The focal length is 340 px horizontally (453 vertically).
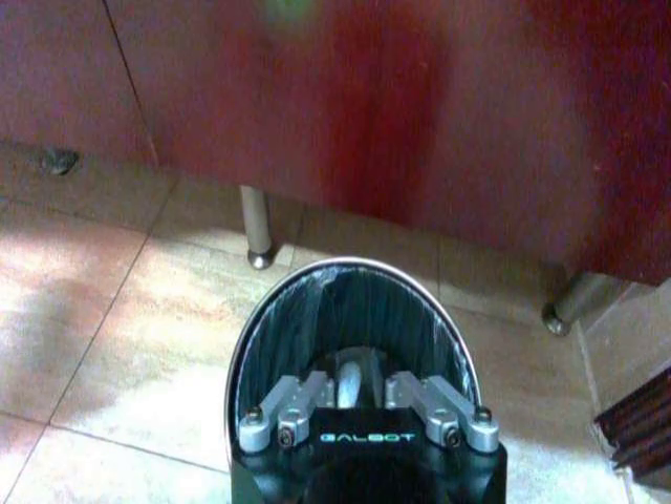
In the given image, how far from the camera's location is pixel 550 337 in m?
0.660

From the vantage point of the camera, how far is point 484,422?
0.134m

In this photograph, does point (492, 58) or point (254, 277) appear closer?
point (492, 58)

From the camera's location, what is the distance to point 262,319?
1.083 ft

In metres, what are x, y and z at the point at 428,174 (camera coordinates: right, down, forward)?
(0.120, -0.085, 0.456)

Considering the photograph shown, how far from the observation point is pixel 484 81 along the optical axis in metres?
0.373

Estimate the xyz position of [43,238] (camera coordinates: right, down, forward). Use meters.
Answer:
(-0.601, -0.032, 0.692)

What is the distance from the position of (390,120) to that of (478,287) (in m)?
0.402

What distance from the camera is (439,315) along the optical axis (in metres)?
0.349

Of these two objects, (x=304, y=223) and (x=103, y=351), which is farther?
(x=304, y=223)

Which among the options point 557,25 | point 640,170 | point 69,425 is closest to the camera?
point 557,25

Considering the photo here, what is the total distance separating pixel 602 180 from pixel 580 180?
2.4cm

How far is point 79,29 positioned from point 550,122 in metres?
0.576

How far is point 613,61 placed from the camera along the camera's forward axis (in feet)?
1.115

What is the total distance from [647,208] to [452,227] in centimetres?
23.5

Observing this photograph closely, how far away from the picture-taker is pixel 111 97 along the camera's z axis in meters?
0.477

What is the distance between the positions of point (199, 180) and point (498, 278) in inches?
27.40

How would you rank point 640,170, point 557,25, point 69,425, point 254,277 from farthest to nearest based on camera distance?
point 254,277, point 69,425, point 640,170, point 557,25

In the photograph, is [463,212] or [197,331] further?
[197,331]

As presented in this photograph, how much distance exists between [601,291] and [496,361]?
0.636 ft

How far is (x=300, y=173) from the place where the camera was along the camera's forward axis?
1.633 feet

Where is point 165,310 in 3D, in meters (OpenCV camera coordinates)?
(-0.323, 0.071, 0.635)

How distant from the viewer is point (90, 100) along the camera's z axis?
487mm
